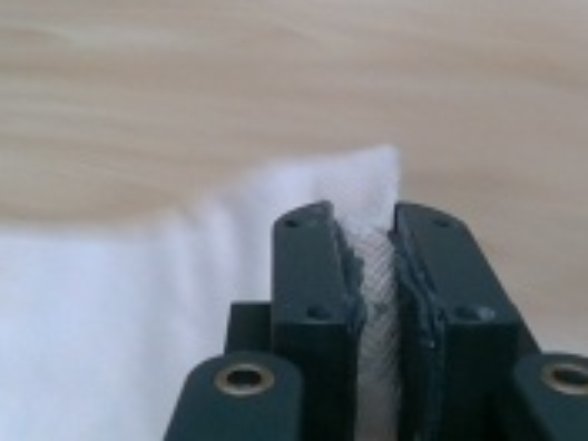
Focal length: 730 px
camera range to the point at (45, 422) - 17.8 centimeters
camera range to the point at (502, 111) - 18.7 centimeters
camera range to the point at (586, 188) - 16.7 centimeters
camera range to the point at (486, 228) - 16.9 centimeters
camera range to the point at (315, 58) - 21.9 centimeters
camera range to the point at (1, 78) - 26.5 centimeters
